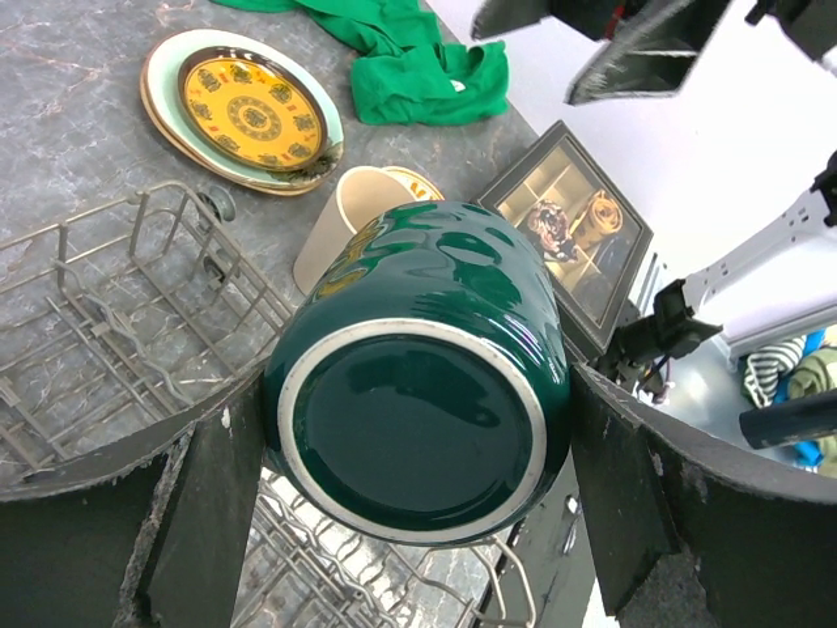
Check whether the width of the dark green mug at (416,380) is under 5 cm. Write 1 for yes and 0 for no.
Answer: 0
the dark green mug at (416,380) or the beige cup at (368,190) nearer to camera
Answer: It's the dark green mug.
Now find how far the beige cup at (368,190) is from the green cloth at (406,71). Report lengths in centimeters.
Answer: It's about 32.3 cm.
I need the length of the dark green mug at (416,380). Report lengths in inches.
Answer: 4.2 in end to end.
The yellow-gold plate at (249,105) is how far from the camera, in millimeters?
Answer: I'd say 527 mm.
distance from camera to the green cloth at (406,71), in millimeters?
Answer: The camera is 699 mm from the green cloth at (406,71).
